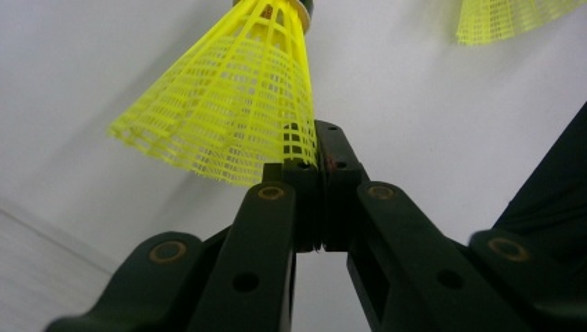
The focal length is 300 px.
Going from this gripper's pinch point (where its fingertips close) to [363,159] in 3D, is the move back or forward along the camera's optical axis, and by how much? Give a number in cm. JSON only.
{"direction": "forward", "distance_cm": 5.8}

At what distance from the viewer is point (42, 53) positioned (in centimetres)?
12.3

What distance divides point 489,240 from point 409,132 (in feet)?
0.38

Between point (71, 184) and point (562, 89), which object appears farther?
point (562, 89)

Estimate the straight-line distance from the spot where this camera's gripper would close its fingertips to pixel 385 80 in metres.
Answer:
0.08

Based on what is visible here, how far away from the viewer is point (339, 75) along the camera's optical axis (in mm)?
157

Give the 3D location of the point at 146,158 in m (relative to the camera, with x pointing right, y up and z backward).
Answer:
(-0.068, 0.004, -0.138)

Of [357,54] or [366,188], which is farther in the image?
[357,54]

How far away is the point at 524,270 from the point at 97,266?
0.522ft

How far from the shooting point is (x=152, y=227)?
0.465ft

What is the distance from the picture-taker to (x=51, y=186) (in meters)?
0.13

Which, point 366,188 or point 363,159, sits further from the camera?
point 363,159

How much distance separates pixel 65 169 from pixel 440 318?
0.15m

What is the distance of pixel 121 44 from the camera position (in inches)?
5.10

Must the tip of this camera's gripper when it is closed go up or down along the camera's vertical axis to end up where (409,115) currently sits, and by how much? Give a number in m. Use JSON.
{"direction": "up", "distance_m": 0.024}

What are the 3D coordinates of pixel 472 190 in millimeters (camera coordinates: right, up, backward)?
(112, -15, -187)

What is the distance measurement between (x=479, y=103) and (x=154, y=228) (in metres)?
0.20

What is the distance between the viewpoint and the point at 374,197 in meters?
0.08

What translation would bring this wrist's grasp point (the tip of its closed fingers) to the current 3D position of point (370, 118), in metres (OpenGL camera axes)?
(0.037, 0.022, -0.056)

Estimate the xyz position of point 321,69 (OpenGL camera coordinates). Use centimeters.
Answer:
(1.4, 4.9, -15.4)

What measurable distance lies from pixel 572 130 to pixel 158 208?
0.34m

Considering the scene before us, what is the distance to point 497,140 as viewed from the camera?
18.8cm

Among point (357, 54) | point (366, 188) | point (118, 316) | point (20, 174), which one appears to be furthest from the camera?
point (357, 54)

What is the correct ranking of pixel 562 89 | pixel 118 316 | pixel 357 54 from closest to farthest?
pixel 118 316
pixel 357 54
pixel 562 89

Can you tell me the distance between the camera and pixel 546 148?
199 mm

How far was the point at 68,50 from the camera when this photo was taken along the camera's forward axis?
4.92 inches

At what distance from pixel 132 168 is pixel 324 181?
96mm
